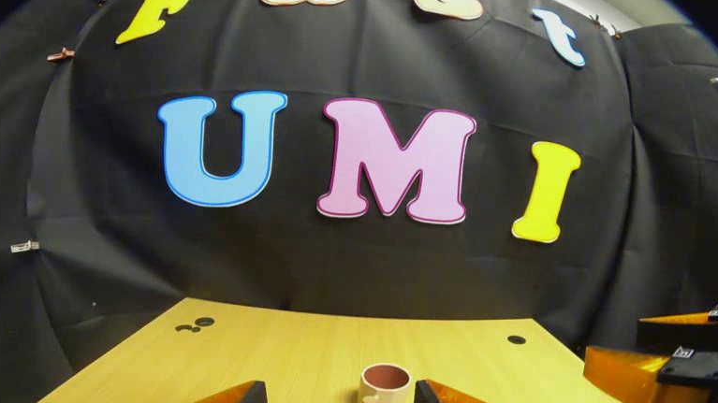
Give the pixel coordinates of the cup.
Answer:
[383, 394]

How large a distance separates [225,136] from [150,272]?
1.554 ft

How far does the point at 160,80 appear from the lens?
1.943 ft

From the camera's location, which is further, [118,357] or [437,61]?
[437,61]

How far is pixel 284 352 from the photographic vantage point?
0.538 m

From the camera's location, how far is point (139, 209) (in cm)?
63.5

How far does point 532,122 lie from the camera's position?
0.664m

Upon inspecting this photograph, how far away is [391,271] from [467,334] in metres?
0.279

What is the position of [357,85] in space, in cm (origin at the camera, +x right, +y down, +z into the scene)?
(-0.1, -30.9, 65.3)

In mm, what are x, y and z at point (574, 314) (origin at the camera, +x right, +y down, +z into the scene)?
(706, 368, 718)

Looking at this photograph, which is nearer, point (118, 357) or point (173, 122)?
point (118, 357)

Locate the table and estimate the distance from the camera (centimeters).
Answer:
[271, 358], 51.2 centimeters

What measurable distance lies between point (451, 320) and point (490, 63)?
0.810 meters

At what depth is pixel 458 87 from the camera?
66.7cm

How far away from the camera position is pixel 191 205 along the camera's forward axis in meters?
0.662

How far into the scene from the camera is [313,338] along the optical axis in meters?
0.617

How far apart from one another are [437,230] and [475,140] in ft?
0.885

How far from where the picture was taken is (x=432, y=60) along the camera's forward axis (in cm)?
65.2
